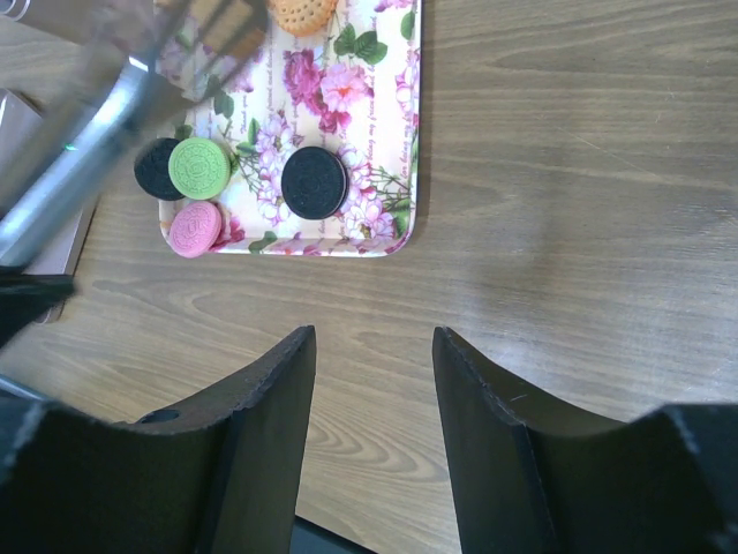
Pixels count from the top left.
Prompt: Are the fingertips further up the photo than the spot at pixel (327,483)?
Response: Yes.

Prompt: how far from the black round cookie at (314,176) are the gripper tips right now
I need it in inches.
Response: It measures 6.4 inches.

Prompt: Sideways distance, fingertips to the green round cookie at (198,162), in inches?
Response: It's 4.9 inches to the left.

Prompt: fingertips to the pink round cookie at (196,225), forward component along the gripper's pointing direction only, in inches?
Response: 6.2 inches from the fingertips.

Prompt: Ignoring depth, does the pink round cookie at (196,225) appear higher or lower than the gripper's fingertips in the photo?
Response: The pink round cookie at (196,225) is higher in the photo.

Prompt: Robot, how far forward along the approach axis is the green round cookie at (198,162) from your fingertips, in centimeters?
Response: 18.9 centimeters forward.

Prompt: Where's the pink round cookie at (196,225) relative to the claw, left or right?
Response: Should be left.

